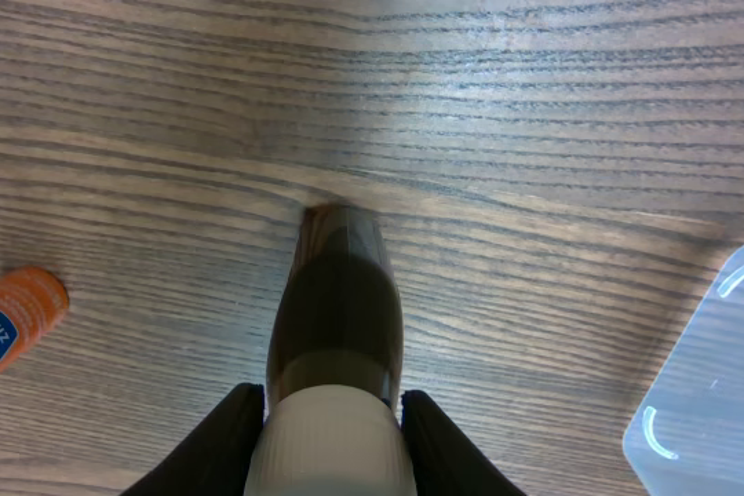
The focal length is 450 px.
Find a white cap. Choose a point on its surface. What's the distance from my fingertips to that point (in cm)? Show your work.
Where the fingertips would meet: pixel (325, 407), depth ≈ 9.5 cm
White cap: pixel (329, 452), depth ≈ 6.7 cm
Forward = object depth − fingertip depth = 6.7 − 9.5 = -2.8 cm
Right of the fingertips ≈ 0.1 cm
Down from the fingertips ≈ -0.3 cm
Distance = √(forward² + right² + down²) = √((-2.8)² + 0.1² + (-0.3)²) = 2.8 cm
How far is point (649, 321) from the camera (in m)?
0.175
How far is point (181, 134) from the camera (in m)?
0.159
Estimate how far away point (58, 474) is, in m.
0.220
